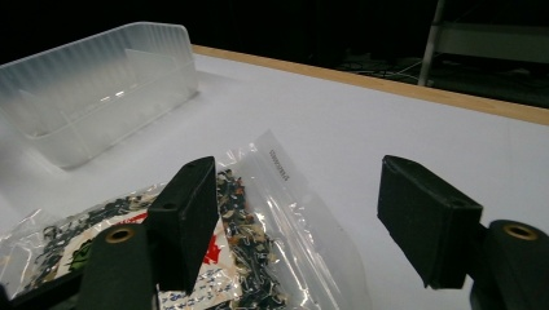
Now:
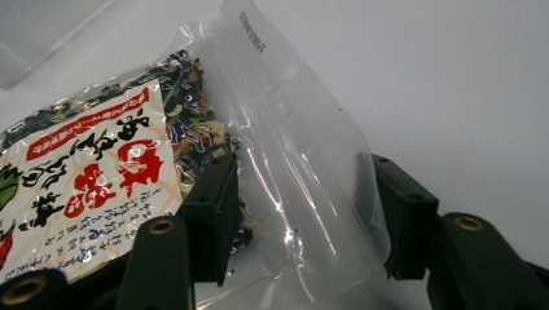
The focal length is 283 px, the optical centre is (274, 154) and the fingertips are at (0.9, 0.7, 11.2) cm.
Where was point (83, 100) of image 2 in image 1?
[152, 194]
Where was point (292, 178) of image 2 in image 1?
[312, 270]
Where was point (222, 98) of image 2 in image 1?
[258, 208]
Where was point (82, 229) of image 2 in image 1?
[163, 293]
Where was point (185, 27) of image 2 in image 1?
[230, 152]
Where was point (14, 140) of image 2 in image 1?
[97, 220]
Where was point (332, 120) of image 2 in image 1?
[336, 236]
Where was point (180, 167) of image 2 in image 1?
[234, 254]
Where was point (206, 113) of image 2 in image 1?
[250, 218]
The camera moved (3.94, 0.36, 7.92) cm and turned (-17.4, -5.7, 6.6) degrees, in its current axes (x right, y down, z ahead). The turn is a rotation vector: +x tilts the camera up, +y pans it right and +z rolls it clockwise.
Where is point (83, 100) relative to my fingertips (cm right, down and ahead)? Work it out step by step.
Same point in image 1: (152, 194)
Lens distortion: small
Corrected for the turn = (152, 194) rotated by (17.4, 5.7, -6.6) degrees = (185, 119)
Disparity in x = 185 − 83 = 102 px
Pixels from centre = 185 − 274 = -89 px
Depth = (focal length × move right − pixels from centre × move ahead) / disparity = (283 × 3.94 − (-89) × 7.92) / 102 = (1115.02 − (-704.88)) / 102 = 1819.9 / 102 = 17.8 cm
Right of the camera = (x − centre x) × depth / focal length = (83 − 274) × 17.8 / 283 = -12.0 cm
Down from the camera = (y − centre y) × depth / focal length = (100 − 154) × 17.8 / 283 = -3.4 cm
From the fingertips = (right, down, depth) − fingertips = (-12.0, -3.4, 17.8) − (0.9, 0.7, 11.2) = (-12.9, -4.1, 6.6) cm
Would closing now pinch that exact spot? no
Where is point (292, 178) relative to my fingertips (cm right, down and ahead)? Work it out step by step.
Same point in image 1: (312, 270)
Lens distortion: small
Corrected for the turn = (312, 270) rotated by (17.4, 5.7, -6.6) degrees = (345, 173)
Disparity in x = 345 − 292 = 53 px
Pixels from centre = 345 − 274 = 71 px
Depth = (focal length × move right − pixels from centre × move ahead) / disparity = (283 × 3.94 − 71 × 7.92) / 53 = (1115.02 − 562.32) / 53 = 552.7 / 53 = 10.4 cm
Right of the camera = (x − centre x) × depth / focal length = (292 − 274) × 10.4 / 283 = 0.7 cm
Down from the camera = (y − centre y) × depth / focal length = (178 − 154) × 10.4 / 283 = 0.9 cm
From the fingertips = (right, down, depth) − fingertips = (0.7, 0.9, 10.4) − (0.9, 0.7, 11.2) = (-0.2, 0.2, -0.8) cm
Would closing now pinch that exact spot? yes
